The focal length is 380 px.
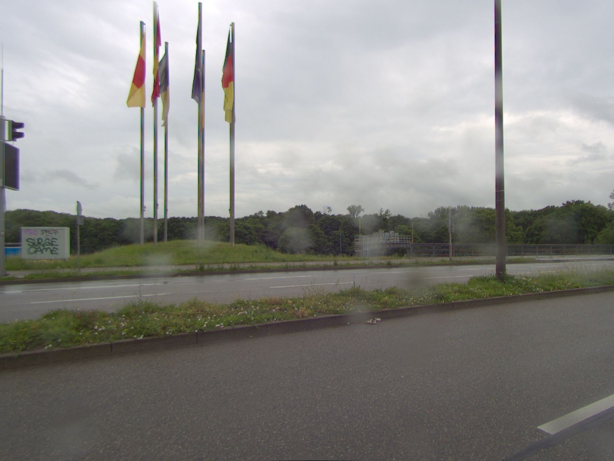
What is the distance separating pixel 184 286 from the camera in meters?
11.3

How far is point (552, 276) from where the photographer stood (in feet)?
32.6

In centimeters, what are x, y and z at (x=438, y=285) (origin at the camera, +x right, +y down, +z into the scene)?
(276, 112, 786)

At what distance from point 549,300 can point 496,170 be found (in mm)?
3306

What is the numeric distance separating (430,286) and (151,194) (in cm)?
2724

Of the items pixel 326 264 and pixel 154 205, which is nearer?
pixel 326 264

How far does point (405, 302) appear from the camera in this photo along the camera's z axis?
6.97 meters

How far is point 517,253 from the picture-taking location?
28.8 m

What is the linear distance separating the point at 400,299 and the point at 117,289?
7.99 m

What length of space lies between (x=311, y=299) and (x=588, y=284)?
8403mm

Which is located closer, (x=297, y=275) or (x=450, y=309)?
(x=450, y=309)

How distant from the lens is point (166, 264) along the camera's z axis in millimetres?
17463

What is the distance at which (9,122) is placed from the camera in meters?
15.5

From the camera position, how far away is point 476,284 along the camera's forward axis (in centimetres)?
864

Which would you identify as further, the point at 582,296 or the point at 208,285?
the point at 208,285

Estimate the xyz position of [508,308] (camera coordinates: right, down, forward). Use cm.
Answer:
(391, 146, 722)

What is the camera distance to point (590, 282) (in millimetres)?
10168

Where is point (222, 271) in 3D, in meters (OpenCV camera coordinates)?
(-4.01, 1.88, 18.03)

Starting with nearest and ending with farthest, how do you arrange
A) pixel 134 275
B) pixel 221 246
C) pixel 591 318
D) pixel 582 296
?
1. pixel 591 318
2. pixel 582 296
3. pixel 134 275
4. pixel 221 246

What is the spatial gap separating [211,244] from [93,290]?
19668 mm

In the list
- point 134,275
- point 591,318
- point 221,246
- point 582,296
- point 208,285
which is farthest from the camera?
point 221,246

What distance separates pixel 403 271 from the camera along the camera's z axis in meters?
16.2

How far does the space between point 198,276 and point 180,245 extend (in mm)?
12456
